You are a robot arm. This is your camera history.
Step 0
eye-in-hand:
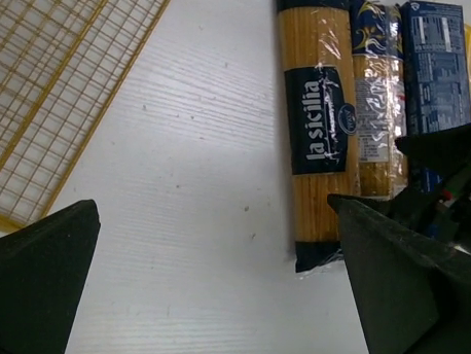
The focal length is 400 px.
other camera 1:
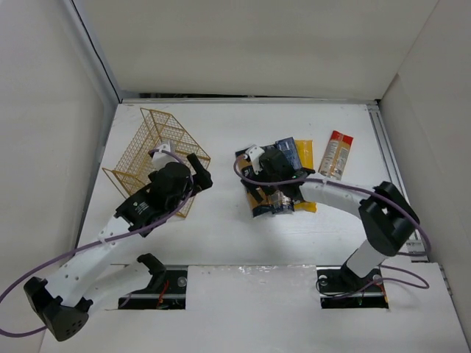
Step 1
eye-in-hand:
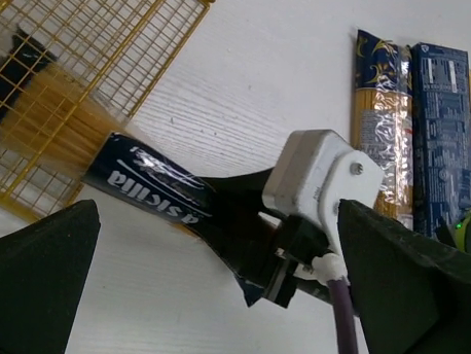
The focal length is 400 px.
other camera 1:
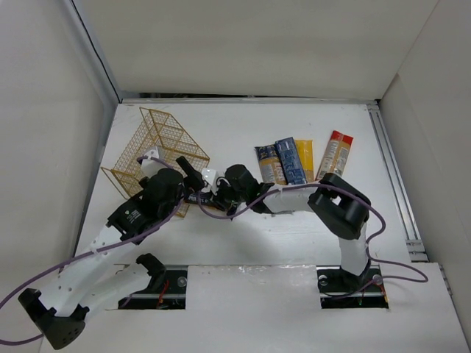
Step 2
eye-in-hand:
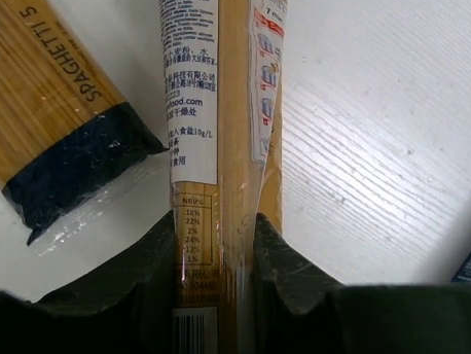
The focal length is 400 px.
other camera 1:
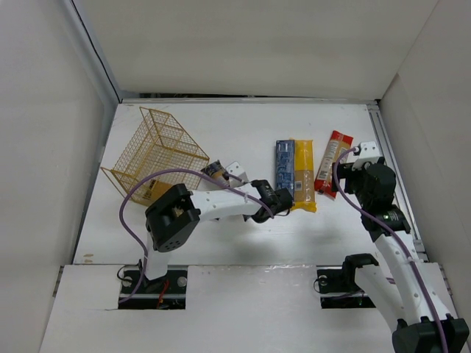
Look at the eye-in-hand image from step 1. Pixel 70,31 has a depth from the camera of 32.3 cm.
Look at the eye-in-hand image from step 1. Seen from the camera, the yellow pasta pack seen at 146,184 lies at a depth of 26.8 cm.
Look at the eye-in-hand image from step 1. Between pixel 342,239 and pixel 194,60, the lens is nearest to pixel 342,239.
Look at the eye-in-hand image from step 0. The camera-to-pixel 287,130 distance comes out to 40.6 cm.
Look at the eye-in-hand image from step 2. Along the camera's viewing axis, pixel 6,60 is 19.0 cm out.
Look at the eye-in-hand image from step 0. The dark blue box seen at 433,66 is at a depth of 43.6 cm.
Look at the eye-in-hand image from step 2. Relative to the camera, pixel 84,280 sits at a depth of 7.8 cm.
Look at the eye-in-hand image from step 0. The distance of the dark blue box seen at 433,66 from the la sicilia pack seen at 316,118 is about 16.3 cm.
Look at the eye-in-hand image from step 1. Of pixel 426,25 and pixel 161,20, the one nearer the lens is pixel 161,20.
